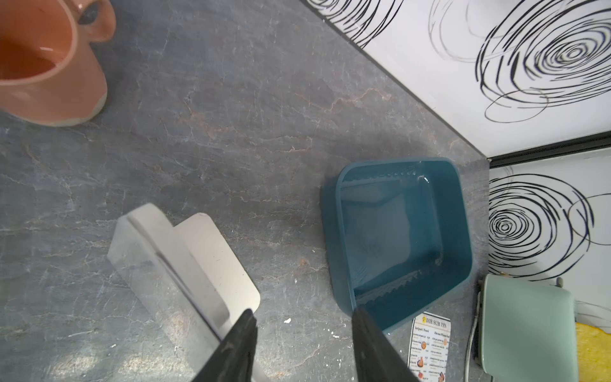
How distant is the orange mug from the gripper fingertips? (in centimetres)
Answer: 24.9 centimetres.
